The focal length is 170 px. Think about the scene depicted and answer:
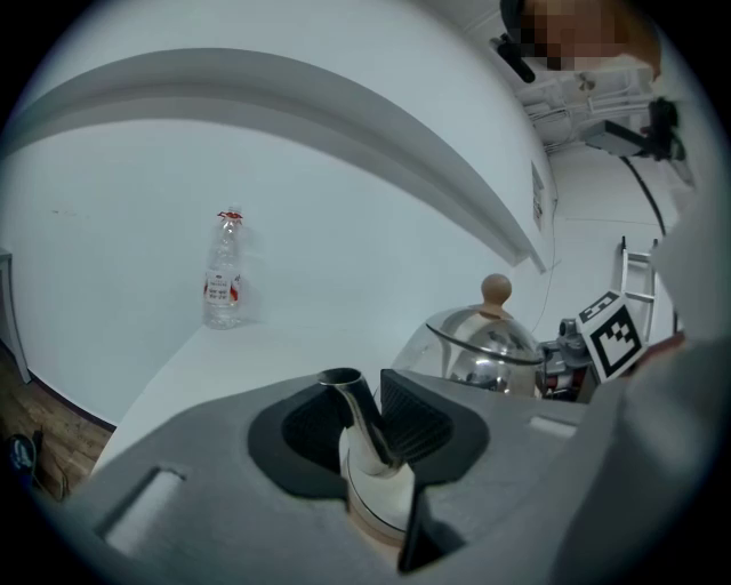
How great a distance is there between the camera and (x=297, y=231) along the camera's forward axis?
1.536ft

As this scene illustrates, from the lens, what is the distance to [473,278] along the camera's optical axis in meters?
0.901

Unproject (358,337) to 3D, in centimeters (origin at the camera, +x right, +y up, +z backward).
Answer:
(-2.9, -16.0, -57.4)

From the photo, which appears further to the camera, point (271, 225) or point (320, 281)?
point (320, 281)

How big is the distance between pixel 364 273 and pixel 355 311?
136 millimetres

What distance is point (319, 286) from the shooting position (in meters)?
0.529

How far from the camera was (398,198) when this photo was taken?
591mm

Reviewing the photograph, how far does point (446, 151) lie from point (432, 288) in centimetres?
55.9

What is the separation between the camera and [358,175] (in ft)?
1.674

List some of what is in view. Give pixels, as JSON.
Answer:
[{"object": "metal spout", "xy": [354, 410]}]

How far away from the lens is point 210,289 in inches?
12.89

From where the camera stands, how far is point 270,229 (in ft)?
1.421

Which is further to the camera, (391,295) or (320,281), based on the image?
(391,295)

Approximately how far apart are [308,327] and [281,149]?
0.559m

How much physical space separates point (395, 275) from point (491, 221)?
77.8 cm

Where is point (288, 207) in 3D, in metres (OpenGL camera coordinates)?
(-0.224, 0.240, -0.442)

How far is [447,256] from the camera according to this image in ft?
2.506

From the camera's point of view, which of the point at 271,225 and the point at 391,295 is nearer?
the point at 271,225
